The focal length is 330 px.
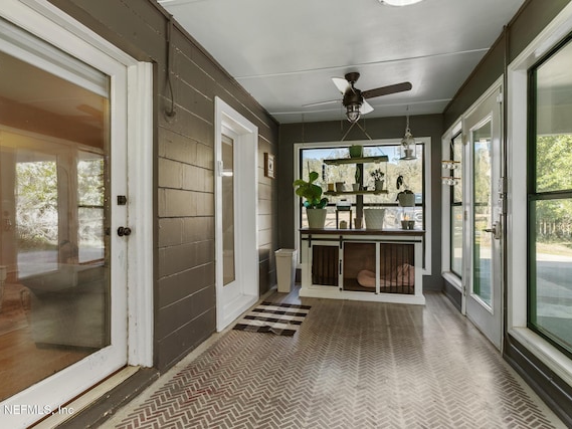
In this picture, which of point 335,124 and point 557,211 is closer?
point 557,211

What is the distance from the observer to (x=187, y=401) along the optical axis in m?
1.91

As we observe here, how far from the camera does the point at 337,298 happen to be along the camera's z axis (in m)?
4.11

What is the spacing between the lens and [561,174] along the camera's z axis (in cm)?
190

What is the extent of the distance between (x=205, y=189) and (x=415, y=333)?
7.45ft

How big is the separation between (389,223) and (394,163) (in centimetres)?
86

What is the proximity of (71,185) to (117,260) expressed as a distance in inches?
20.8

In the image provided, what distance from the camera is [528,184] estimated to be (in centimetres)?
222

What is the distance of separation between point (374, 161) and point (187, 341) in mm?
2943

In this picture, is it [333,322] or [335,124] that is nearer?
[333,322]

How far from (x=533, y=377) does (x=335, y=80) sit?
251 centimetres

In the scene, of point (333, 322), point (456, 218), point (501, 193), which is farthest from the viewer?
point (456, 218)

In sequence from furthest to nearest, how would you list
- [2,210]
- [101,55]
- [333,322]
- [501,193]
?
[333,322] > [501,193] > [101,55] > [2,210]

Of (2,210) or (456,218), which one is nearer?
(2,210)

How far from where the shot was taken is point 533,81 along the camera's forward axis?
2194 mm

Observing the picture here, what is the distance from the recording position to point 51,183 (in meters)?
1.65

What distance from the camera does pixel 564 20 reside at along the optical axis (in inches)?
67.0

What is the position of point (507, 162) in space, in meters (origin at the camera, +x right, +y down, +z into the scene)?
(1.57, -0.37, 2.33)

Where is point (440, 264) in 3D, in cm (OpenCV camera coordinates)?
(209, 68, 443)

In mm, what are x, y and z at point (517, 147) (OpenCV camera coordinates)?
(1589, -463, 2255)

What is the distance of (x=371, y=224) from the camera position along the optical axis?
4201 mm

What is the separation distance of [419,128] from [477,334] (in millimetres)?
2796

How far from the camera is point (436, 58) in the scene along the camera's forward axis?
286 cm
